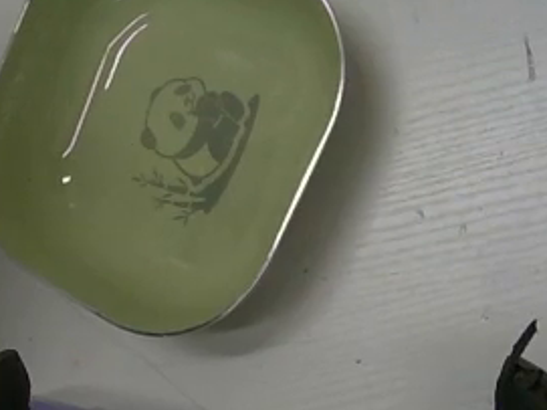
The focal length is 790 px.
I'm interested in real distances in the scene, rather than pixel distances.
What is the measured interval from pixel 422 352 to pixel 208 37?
15.4 centimetres

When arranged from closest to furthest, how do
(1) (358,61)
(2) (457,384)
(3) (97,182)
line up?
(2) (457,384) → (1) (358,61) → (3) (97,182)

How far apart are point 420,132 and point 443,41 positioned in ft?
0.111

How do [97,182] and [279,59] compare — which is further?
[97,182]

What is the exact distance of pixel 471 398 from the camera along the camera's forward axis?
0.877ft

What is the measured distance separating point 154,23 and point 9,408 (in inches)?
9.25

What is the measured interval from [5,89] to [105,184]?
0.055 m

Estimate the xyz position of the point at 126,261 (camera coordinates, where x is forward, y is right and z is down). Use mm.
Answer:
(330, -61, 24)

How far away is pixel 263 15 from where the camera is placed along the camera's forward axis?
318mm

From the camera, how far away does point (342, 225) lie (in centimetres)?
29.7

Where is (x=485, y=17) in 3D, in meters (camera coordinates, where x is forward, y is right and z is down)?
(0.288, 0.076, -0.067)

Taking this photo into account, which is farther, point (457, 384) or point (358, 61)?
point (358, 61)

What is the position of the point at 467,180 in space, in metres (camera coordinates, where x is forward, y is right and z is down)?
(0.280, 0.069, -0.008)

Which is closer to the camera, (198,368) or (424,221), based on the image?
(424,221)

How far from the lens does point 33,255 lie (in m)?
0.324

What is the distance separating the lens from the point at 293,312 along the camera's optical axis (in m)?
0.298

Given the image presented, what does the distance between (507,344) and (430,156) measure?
72 mm

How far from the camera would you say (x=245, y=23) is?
12.78 inches

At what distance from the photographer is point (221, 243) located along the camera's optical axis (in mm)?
315

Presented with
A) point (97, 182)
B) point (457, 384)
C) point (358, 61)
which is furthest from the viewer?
point (97, 182)

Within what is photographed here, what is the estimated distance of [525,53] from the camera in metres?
0.280

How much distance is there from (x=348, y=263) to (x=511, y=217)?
0.200 ft

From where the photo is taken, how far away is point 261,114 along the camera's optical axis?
31.7cm
